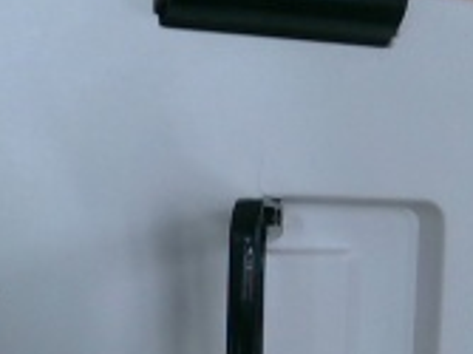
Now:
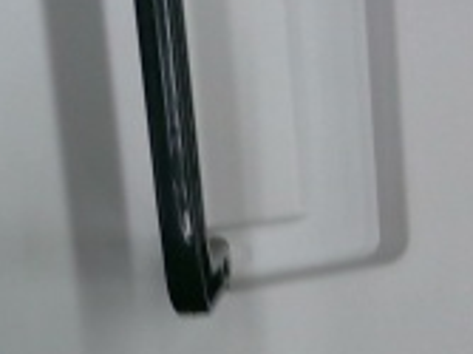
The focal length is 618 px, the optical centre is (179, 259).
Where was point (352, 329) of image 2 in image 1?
out of view
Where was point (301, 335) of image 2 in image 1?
out of view
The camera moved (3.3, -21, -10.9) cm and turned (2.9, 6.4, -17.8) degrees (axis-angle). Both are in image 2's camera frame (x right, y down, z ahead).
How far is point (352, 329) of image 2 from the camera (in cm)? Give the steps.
In image 1: out of view, so can't triangulate
Depth ≈ 16.1 cm
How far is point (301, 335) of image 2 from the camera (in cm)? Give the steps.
In image 1: out of view, so can't triangulate
Depth ≈ 15.6 cm
